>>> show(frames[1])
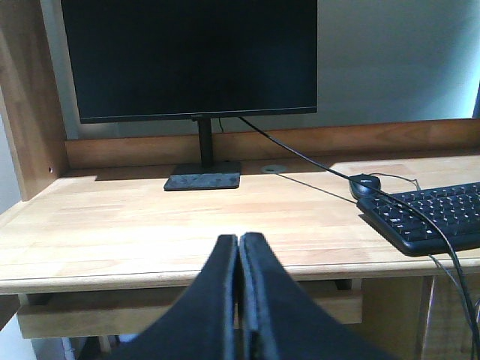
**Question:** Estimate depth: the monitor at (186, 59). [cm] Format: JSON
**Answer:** {"estimate_cm": 79.9}

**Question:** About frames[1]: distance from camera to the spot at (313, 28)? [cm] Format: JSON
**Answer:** {"estimate_cm": 78.5}

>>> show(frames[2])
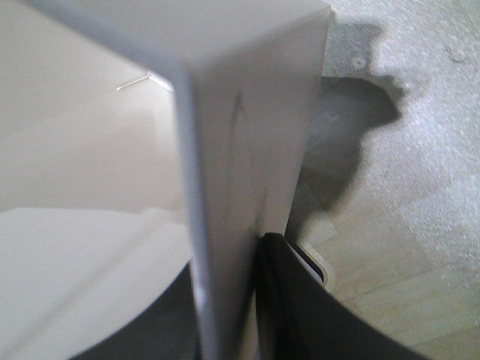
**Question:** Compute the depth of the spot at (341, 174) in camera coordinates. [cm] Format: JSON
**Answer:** {"estimate_cm": 68.5}

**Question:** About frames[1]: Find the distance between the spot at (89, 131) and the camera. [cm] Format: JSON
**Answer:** {"estimate_cm": 104.1}

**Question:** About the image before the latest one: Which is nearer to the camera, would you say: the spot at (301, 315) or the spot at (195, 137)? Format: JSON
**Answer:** {"estimate": "spot at (301, 315)"}

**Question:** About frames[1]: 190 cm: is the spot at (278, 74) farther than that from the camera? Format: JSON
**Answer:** {"estimate": false}

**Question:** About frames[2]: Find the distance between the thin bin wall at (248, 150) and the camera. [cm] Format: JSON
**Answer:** {"estimate_cm": 10.6}

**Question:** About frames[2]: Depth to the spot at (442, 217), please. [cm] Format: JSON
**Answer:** {"estimate_cm": 64.0}

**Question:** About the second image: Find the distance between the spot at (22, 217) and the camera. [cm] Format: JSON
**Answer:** {"estimate_cm": 28.4}

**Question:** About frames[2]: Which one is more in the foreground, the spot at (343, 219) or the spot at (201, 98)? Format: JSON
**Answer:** {"estimate": "spot at (201, 98)"}

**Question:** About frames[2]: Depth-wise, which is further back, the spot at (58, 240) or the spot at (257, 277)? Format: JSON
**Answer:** {"estimate": "spot at (58, 240)"}

